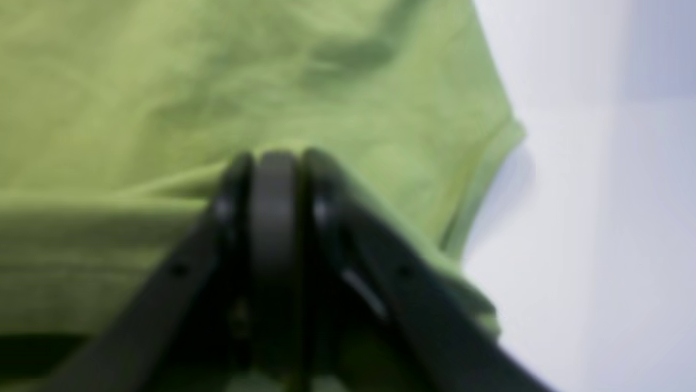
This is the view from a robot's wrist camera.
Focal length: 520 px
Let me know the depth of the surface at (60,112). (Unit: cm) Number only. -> 17.4
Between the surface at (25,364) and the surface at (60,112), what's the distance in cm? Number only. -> 8.6
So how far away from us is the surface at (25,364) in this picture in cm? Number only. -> 13.7
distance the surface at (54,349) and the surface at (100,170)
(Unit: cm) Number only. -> 5.8
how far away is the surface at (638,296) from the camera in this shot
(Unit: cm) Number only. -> 21.8
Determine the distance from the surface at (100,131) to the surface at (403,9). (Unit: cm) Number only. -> 13.9
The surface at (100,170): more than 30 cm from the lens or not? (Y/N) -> N.
